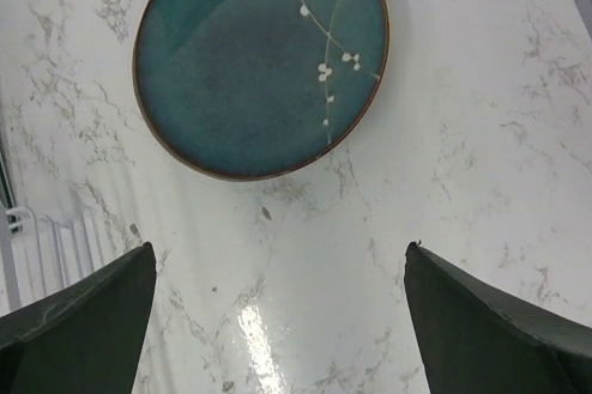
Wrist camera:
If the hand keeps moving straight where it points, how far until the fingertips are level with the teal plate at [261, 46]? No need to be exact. About 0.27 m.
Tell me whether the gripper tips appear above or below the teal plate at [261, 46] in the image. Below.
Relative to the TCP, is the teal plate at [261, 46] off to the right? No.
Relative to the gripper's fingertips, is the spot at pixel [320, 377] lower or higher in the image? Lower.
